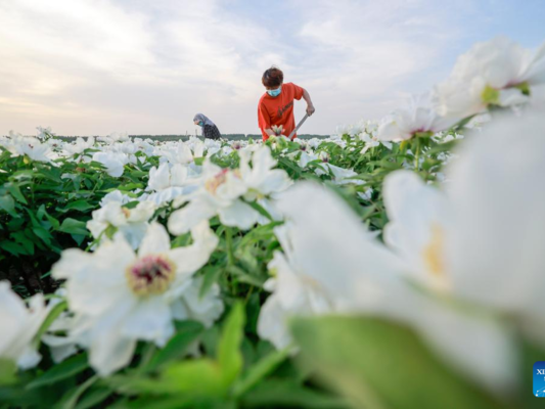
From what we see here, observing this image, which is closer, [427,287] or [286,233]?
[427,287]

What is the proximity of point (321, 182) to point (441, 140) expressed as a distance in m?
1.07

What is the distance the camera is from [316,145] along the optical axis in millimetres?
2705

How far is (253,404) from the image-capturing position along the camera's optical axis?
299 millimetres

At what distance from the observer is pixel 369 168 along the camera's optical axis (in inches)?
62.5

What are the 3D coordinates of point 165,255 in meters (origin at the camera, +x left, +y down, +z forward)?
(0.15, 0.07, 0.49)

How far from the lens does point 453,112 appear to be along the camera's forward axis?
0.58m

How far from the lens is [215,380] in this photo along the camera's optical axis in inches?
10.8

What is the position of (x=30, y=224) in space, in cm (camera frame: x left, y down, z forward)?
(101, 8, 144)

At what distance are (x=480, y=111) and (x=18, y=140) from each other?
1849mm

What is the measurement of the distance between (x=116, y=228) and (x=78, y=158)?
6.28ft

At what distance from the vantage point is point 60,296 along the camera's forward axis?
1.83ft

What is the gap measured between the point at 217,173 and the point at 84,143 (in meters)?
2.26

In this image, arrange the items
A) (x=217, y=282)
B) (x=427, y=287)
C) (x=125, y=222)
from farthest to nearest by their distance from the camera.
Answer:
(x=125, y=222) > (x=217, y=282) > (x=427, y=287)

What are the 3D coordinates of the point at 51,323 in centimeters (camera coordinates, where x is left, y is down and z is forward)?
(29, 15, 45)

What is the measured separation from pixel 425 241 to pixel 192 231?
1.16 ft

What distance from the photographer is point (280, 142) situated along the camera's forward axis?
6.96 feet

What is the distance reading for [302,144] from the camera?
227 cm

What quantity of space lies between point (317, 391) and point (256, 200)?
12.6 inches

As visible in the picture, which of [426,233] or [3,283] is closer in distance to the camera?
[426,233]

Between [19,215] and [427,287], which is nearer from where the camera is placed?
[427,287]

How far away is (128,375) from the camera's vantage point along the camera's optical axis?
39 centimetres

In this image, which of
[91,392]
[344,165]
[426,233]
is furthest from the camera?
[344,165]
